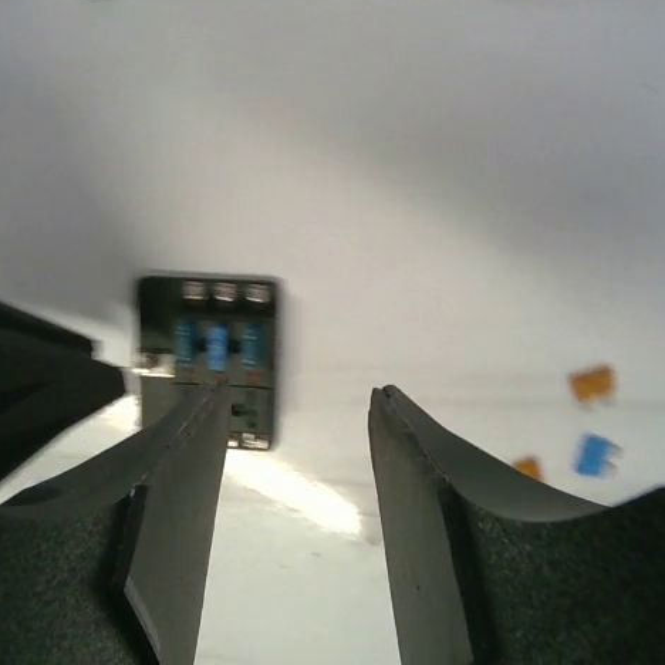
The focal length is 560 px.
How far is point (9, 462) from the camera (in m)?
0.207
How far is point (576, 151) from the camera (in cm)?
24.7
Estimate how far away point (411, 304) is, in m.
0.266
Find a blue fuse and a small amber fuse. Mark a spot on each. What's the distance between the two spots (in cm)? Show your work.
Blue fuse: at (218, 337), depth: about 26.8 cm
Small amber fuse: at (591, 384), depth: about 26.6 cm
Offset in the image plane: about 18.1 cm
Depth offset = 26.8 - 26.6 = 0.2 cm
Total distance = sqrt(offset in the image plane^2 + depth offset^2) = sqrt(18.1^2 + 0.2^2) = 18.1 cm
